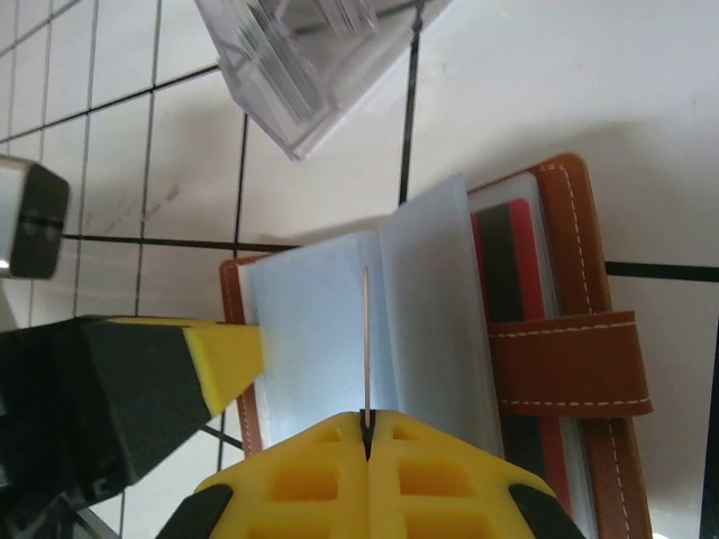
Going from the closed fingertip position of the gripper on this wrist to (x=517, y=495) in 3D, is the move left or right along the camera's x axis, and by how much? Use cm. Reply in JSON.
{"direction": "right", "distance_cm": 1.9}

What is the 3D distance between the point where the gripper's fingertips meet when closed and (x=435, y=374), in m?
0.04

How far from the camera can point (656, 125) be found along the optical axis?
0.12 meters

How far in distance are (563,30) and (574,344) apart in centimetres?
9.8

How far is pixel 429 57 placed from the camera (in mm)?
165

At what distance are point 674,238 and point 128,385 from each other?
6.94 inches

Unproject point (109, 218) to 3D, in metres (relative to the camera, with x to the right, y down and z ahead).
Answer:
(-0.182, -0.041, 0.320)

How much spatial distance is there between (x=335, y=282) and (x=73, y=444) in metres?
0.11

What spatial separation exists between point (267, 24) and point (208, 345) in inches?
4.45

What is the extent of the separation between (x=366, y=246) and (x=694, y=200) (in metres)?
0.10

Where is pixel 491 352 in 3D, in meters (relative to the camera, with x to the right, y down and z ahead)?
(0.036, 0.021, 0.121)

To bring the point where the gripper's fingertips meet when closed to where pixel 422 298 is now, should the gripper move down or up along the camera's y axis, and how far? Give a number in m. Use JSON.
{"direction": "up", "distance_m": 0.027}

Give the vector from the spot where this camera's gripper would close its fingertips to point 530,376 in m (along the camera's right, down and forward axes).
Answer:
(0.042, -0.008, 0.021)

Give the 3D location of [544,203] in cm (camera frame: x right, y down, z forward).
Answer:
(4.9, -1.9, 11.7)

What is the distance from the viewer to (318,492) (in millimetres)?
72

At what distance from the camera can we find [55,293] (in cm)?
37.8

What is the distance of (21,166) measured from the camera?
15.6 centimetres

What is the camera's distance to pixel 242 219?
0.751 ft

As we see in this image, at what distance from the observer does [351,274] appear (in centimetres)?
16.3

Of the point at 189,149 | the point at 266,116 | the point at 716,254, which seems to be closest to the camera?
the point at 716,254

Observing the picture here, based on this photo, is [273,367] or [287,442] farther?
[273,367]

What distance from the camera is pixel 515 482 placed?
2.48 inches

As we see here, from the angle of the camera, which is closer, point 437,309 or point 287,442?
point 287,442

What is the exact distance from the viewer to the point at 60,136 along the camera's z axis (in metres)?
0.39

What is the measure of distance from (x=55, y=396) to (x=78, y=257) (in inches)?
9.37

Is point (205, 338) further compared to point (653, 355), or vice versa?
point (205, 338)

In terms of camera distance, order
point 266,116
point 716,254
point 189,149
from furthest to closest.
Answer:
1. point 189,149
2. point 266,116
3. point 716,254
